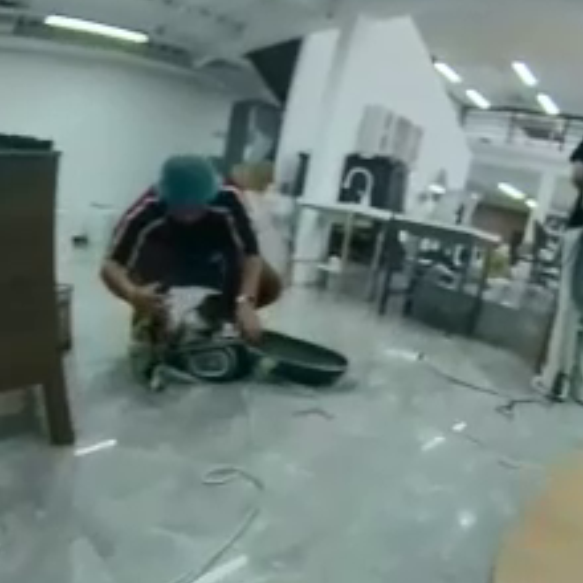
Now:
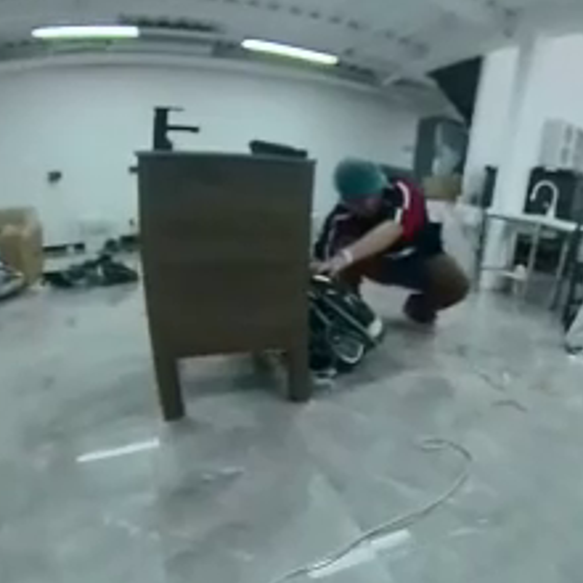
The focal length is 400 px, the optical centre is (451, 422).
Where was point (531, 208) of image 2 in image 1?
[344, 196]
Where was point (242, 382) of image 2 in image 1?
[4, 428]
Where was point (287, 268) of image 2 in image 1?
[34, 287]
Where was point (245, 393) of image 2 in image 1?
[4, 443]
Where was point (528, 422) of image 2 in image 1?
[334, 433]
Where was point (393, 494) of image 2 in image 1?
[170, 548]
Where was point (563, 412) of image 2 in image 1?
[373, 415]
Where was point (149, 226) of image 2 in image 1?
out of view
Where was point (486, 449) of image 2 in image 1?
[283, 473]
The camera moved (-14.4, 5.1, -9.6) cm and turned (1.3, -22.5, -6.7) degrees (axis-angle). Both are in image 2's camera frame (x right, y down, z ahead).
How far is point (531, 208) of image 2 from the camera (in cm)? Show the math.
In image 1: (344, 196)
Lens distortion: too large to triangulate
Depth by eye ≈ 348.1 cm
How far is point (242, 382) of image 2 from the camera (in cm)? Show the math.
In image 1: (4, 428)
Lens distortion: too large to triangulate
Depth by eye ≈ 134.7 cm
